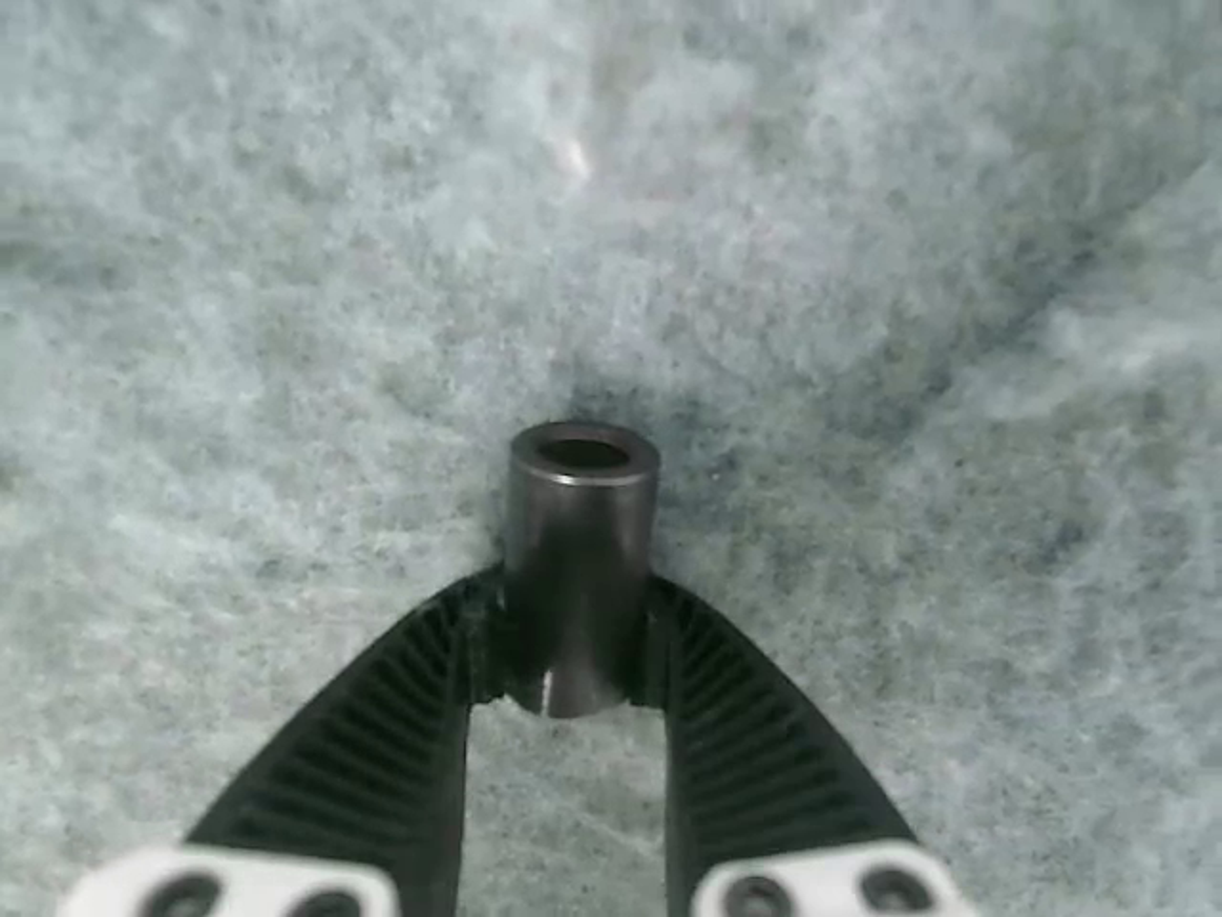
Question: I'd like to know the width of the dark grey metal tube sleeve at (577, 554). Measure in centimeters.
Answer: 1.8cm

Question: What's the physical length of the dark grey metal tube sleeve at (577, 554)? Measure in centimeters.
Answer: 3.9cm

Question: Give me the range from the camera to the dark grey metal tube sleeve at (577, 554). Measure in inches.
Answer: 4.0in

